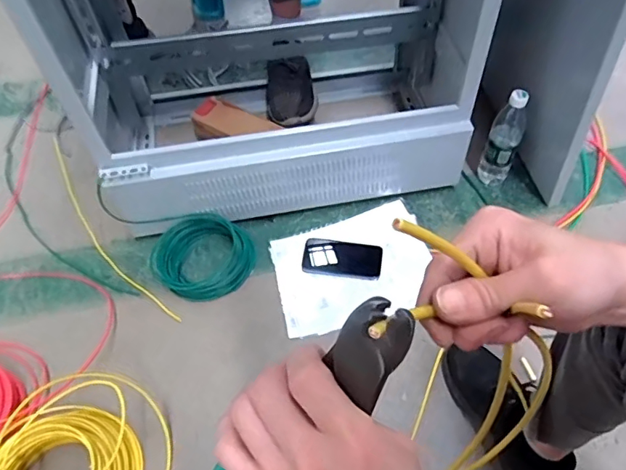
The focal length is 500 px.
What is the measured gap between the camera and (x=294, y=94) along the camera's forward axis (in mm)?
1147

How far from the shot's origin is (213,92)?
1.253 meters

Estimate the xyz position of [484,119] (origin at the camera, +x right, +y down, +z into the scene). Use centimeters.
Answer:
(43.6, -29.2, 125.2)

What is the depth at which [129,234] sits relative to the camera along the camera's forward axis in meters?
1.057

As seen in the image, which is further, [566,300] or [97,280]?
[97,280]

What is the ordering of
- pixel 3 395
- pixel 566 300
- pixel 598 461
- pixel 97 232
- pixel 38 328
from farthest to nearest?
1. pixel 97 232
2. pixel 38 328
3. pixel 3 395
4. pixel 598 461
5. pixel 566 300

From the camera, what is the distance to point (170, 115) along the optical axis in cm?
124.2

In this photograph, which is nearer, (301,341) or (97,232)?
(301,341)

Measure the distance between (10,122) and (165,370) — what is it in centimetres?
80.1

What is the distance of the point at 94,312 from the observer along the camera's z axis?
955 millimetres

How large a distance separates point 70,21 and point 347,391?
2.942ft

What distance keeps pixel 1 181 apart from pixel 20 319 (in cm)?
37.2

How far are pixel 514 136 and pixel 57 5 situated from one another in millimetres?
867

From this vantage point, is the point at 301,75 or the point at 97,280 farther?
the point at 301,75

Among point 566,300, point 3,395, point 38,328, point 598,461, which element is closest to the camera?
point 566,300

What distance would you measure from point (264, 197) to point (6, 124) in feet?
2.375

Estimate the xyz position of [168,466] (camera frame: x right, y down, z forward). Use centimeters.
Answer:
(-23.0, 36.9, 78.9)

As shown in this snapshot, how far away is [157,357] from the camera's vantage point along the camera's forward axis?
89.7cm

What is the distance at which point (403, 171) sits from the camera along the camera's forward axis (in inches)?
41.07

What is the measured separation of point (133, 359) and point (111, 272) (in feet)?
0.681

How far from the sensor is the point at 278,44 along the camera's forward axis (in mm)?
1013

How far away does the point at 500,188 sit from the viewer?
111.3 cm

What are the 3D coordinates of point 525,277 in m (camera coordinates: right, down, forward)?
(0.108, 0.022, 0.244)
